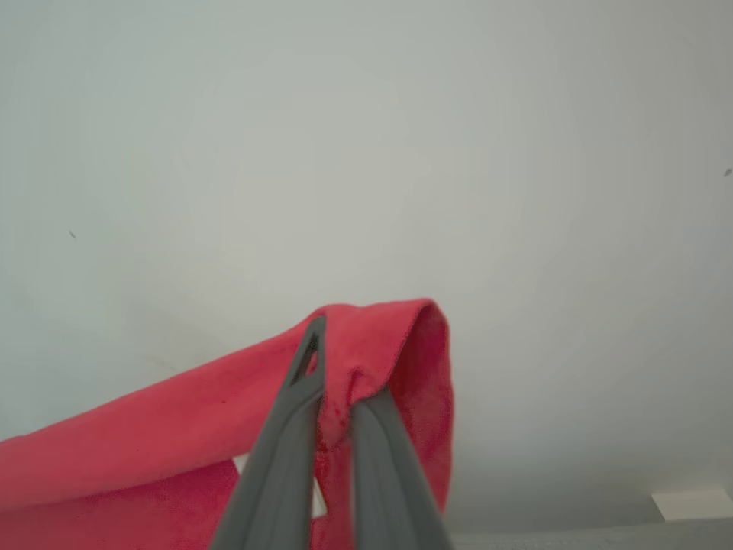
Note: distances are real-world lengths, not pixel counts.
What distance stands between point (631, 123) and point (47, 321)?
0.604 metres

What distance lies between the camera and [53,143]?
0.312m

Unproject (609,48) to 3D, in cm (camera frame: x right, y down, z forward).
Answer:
(15.6, -14.6, 24.4)

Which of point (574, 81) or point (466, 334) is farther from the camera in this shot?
point (466, 334)

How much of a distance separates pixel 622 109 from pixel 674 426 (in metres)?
0.318

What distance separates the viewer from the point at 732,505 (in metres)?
0.426

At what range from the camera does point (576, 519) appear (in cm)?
47.2

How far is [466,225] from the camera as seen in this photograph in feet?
1.009

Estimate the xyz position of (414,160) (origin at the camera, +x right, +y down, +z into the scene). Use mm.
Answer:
(36, -87, 289)

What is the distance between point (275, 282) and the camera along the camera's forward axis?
0.352 metres

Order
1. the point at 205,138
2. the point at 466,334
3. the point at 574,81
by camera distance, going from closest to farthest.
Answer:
the point at 574,81, the point at 205,138, the point at 466,334

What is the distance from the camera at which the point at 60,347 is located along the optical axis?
1.406 feet

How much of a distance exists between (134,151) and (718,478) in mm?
678

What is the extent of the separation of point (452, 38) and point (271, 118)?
141 millimetres

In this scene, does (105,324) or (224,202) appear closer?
(224,202)

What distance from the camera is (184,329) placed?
39.2 centimetres

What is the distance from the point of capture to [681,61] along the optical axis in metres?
0.243
